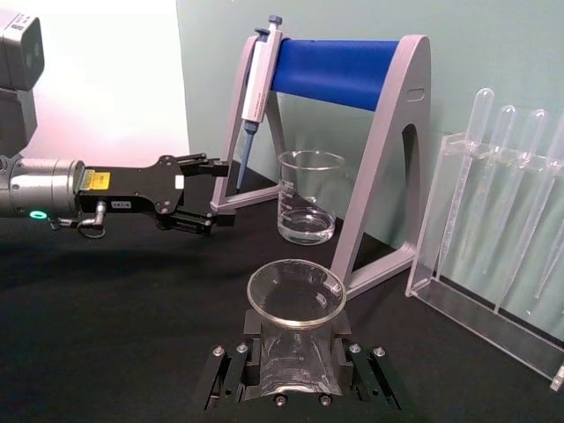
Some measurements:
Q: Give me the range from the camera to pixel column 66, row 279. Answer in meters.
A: It's about 0.40 m away.
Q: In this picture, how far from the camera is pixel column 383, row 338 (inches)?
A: I'd estimate 13 in.
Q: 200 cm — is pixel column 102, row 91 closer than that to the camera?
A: Yes
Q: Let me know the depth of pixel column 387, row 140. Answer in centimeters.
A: Somewhere near 33 cm.
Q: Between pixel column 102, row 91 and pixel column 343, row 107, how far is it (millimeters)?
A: About 653 mm.
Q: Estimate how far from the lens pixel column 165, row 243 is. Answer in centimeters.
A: About 48 cm.
